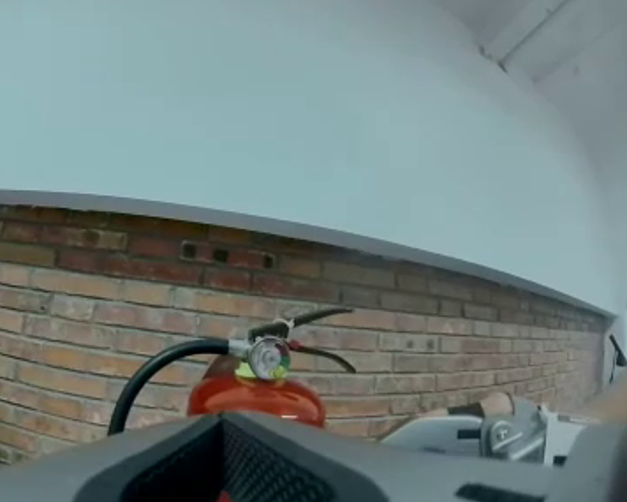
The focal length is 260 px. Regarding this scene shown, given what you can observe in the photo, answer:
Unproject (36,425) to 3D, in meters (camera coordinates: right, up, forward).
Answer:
(-0.598, -0.403, 0.305)

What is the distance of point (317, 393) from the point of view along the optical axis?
62.7 centimetres

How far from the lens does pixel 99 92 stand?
430 mm

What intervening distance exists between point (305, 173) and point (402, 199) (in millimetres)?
259

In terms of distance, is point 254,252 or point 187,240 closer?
point 187,240

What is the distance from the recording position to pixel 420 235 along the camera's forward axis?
68.8 centimetres

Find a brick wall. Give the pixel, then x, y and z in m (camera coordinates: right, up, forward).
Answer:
(7,287), at (-0.707, -0.070, 0.354)

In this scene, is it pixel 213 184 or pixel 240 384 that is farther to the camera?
pixel 213 184

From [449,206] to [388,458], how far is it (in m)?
0.803

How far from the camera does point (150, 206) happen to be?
0.463 meters

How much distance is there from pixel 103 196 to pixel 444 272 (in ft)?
3.272

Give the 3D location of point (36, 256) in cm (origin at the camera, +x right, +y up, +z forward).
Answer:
(-64.4, 0.6, 40.8)

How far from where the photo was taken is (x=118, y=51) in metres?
0.469

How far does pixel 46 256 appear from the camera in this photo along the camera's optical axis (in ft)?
1.381

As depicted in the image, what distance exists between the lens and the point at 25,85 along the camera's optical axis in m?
0.352

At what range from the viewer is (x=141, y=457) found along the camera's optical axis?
5.3 cm

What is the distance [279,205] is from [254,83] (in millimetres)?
318

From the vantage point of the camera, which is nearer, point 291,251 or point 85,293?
point 85,293
